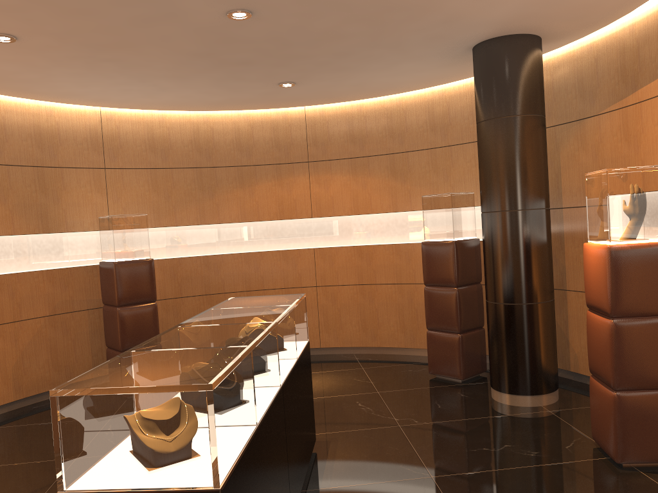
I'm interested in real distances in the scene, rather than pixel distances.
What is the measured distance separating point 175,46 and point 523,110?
303cm

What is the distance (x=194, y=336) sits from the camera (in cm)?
293

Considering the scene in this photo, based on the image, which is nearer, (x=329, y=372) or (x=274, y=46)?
(x=274, y=46)

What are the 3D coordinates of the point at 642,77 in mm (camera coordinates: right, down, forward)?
(2570, -1386, 4666)

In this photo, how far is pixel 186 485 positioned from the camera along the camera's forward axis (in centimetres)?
201

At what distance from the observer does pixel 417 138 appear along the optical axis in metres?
7.06

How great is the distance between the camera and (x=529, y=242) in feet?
16.6

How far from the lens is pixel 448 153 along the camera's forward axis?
683cm

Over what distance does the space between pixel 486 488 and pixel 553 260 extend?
9.66 feet

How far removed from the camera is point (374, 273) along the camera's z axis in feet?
24.4

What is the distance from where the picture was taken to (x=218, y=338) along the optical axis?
2818 mm

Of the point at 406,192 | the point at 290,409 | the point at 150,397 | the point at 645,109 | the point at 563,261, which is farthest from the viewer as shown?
the point at 406,192

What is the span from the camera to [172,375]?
2.14 m

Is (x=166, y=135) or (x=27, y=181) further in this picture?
(x=166, y=135)

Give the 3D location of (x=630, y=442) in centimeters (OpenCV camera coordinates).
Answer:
(199, 130, 377)

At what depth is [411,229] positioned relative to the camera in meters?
7.19

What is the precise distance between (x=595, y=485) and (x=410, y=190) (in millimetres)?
4245

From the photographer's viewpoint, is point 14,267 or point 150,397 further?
point 14,267

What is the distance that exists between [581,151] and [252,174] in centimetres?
404

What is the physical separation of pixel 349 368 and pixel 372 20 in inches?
160

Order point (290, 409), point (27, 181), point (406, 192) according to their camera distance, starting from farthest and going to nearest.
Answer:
point (406, 192) > point (27, 181) > point (290, 409)

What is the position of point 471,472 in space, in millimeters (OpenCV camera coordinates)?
(977, 1543, 3894)

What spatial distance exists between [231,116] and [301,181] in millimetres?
1251
